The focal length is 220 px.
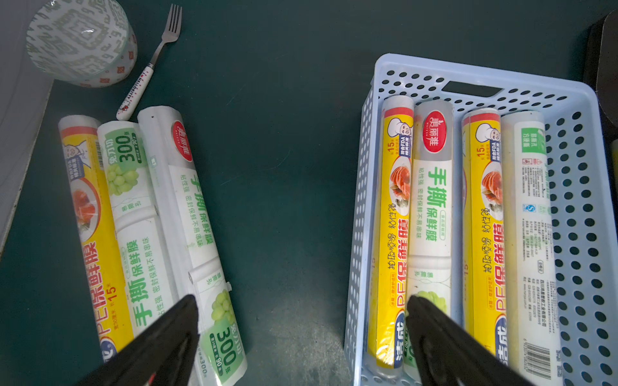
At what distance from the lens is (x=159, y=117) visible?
0.253 meters

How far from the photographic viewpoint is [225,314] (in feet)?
0.747

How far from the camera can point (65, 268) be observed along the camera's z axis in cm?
26.4

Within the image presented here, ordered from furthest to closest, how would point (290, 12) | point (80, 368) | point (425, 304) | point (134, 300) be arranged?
point (290, 12) > point (80, 368) > point (134, 300) > point (425, 304)

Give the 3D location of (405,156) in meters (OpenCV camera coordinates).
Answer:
(0.120, -0.037, 0.263)

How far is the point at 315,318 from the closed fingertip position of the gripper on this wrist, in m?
0.197

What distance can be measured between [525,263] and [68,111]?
0.605 metres

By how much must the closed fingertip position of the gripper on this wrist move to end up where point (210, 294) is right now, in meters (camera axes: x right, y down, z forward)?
(-0.100, 0.052, 0.129)

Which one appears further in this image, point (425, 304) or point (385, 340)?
point (385, 340)

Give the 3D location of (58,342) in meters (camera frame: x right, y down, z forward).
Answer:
(-0.289, 0.167, 0.251)

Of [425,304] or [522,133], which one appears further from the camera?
[522,133]

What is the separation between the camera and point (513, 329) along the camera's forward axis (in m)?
0.237

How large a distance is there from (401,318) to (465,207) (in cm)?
15.4

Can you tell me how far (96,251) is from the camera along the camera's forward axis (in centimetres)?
23.2

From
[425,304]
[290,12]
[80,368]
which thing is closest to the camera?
[425,304]

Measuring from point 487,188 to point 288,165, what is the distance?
0.247m

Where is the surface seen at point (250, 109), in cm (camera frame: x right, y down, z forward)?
(-8.0, -10.7, 30.8)

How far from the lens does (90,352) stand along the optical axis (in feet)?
0.822

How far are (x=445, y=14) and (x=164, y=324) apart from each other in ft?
1.628

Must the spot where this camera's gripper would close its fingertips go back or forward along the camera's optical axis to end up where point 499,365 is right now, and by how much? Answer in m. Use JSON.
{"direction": "back", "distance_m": 0.035}

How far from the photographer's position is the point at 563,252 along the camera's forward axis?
0.248 meters

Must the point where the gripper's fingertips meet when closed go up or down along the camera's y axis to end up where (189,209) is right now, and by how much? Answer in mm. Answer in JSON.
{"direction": "up", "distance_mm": 30}

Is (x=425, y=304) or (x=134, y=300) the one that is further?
(x=134, y=300)

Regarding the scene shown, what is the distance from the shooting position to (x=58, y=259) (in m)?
0.266

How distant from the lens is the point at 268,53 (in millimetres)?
324

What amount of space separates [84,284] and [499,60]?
64.9 cm

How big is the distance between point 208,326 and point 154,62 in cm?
33.7
